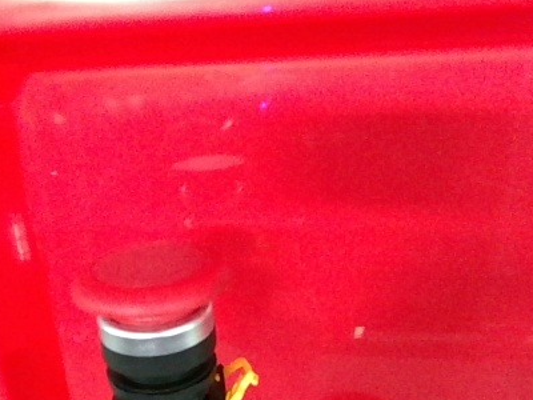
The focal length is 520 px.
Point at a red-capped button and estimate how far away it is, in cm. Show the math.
Position in the image: (152, 284)
Opposite edges: (75, 301), (220, 272)
Apparent span = sqrt((220 - 75)^2 + (301 - 272)^2) = 148 px
Physical span ≈ 3.6 cm
Depth = focal length * physical span / apparent span = 520 * 3.6 / 148 = 12.6 cm
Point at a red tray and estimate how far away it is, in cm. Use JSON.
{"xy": [388, 128], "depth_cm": 15.8}
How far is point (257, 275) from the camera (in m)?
0.184
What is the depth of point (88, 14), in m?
0.139
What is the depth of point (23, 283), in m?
0.188
